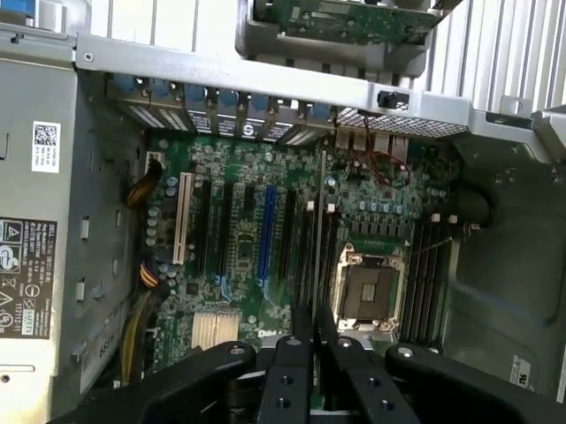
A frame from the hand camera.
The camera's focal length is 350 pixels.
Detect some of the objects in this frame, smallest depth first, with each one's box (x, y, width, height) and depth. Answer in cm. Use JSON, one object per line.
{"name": "yellow black cable bundle", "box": [120, 284, 51, 103], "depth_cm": 26.4}
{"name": "yellow black cable bundle", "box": [126, 158, 37, 50], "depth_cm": 26.7}
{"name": "yellow black cable bundle", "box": [140, 261, 20, 28], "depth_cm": 30.2}
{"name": "green circuit board", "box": [266, 0, 176, 45], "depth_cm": 31.3}
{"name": "white expansion slot", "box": [172, 172, 23, 92], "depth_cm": 32.5}
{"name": "black RAM slot", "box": [197, 180, 15, 95], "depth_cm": 33.7}
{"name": "black RAM slot", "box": [243, 186, 13, 26], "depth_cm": 34.1}
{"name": "black RAM slot", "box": [216, 183, 17, 93], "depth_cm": 34.5}
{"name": "blue expansion slot", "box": [256, 186, 21, 114], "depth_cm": 34.6}
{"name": "black RAM slot", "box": [279, 190, 18, 89], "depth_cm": 34.8}
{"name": "green motherboard", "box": [142, 132, 317, 238], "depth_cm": 35.0}
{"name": "red wire", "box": [353, 116, 58, 70], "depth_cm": 36.5}

